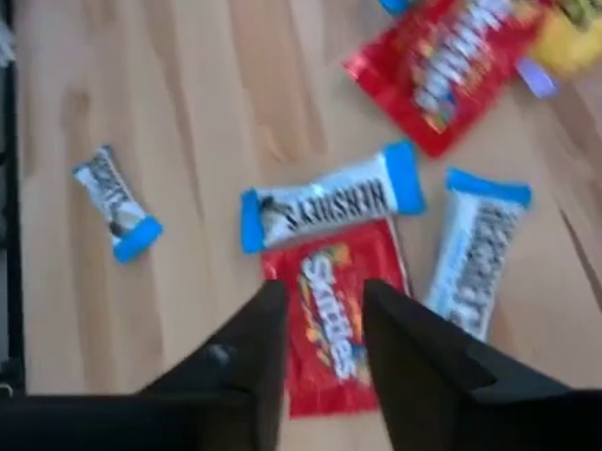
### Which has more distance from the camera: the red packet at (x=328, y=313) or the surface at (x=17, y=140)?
surface at (x=17, y=140)

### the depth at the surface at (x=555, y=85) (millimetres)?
187

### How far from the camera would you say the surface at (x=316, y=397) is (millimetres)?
213

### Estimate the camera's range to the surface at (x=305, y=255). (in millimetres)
224

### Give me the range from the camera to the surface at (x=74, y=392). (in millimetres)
297

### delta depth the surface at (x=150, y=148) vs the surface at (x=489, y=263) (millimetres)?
123

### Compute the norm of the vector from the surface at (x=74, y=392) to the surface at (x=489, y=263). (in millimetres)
274

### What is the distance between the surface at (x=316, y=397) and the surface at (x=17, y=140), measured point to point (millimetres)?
345

